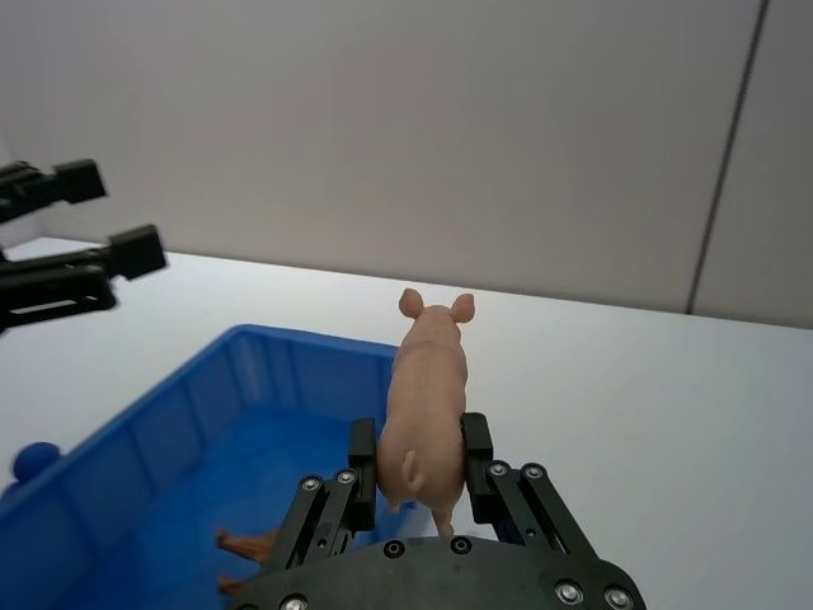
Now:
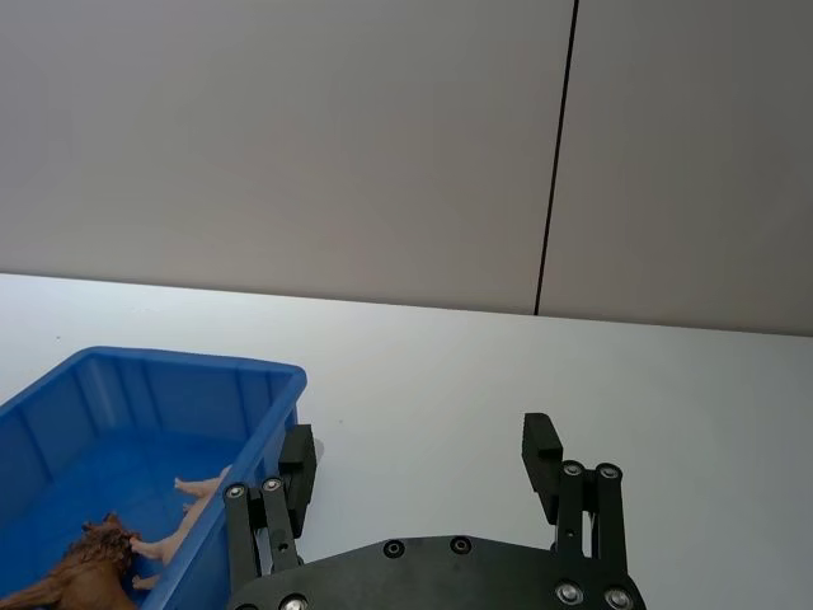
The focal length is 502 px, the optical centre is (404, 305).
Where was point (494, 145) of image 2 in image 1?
[656, 123]
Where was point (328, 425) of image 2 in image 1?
hidden
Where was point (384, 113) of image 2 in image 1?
[531, 91]
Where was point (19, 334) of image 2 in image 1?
[175, 308]
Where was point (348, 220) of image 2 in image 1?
[484, 205]
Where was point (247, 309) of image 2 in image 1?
[377, 294]
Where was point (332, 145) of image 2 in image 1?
[472, 126]
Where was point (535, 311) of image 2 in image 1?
[688, 310]
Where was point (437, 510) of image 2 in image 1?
[588, 524]
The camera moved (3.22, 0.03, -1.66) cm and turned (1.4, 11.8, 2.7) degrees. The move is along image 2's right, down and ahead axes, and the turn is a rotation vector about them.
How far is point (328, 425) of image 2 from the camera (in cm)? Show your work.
Match in image 1: hidden, so can't triangulate
Estimated depth ≈ 40.6 cm
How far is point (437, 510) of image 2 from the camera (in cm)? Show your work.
Match in image 1: (588, 524)
Lens distortion: small
Corrected for the turn = (588, 524) rotated by (-1.4, -11.8, -2.7) degrees = (489, 520)
Shift in x = 489 − 437 = 52 px
Pixels from centre = 489 − 404 = 85 px
Depth = (focal length × move right − pixels from centre × move ahead) / shift = (502 × 3.22 − 85 × (-1.66)) / 52 = (1616.44 − (-141.1)) / 52 = 1757.54 / 52 = 33.8 cm
